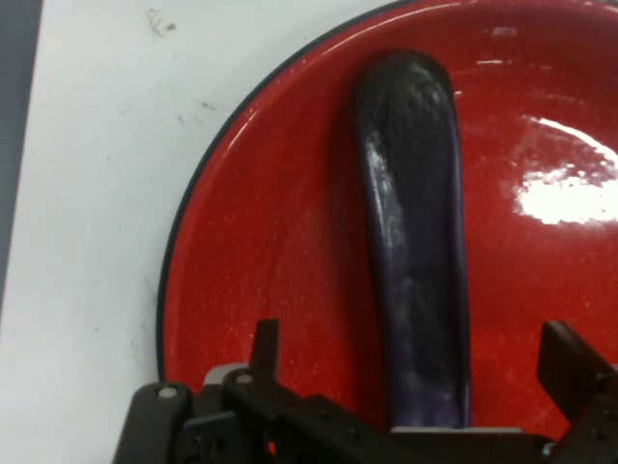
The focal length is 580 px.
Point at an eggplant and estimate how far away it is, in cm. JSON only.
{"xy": [413, 241], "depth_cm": 20.6}
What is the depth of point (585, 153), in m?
0.237
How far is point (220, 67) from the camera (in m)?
0.258
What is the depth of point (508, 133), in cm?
24.0
